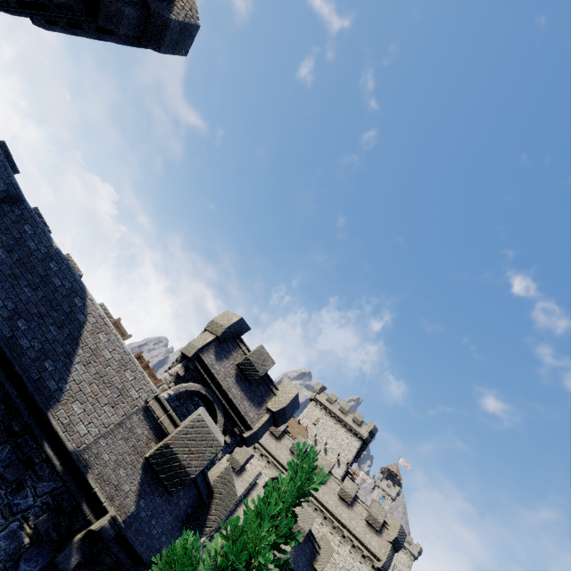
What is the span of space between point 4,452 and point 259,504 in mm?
7040

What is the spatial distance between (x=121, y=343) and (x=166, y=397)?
5.07 m

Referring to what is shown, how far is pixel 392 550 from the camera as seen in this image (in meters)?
25.0

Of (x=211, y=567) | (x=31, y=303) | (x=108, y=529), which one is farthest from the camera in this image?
(x=31, y=303)

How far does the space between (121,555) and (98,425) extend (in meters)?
3.72

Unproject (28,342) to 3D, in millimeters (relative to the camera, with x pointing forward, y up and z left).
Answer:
(8336, -1654, 7515)

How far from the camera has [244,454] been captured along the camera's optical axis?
25219 millimetres

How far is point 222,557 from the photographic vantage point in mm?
5367

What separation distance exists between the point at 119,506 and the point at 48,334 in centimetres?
535

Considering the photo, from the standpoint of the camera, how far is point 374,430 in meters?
45.5

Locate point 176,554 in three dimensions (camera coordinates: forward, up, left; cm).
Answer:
(495, -467, 190)

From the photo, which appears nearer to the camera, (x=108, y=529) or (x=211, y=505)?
(x=108, y=529)

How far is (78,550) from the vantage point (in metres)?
7.17

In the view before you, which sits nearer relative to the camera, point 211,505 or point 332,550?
point 211,505

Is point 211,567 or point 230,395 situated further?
point 230,395

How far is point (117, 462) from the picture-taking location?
8.17 m

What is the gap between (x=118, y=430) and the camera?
848cm

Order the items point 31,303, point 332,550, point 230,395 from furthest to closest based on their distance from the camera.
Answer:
point 332,550
point 230,395
point 31,303

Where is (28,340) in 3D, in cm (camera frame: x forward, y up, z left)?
(835, -161, 753)

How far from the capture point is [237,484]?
23859mm

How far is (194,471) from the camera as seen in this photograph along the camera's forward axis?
8.42 metres

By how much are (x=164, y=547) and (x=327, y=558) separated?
19.7 m

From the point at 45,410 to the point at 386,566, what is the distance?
99.2 ft
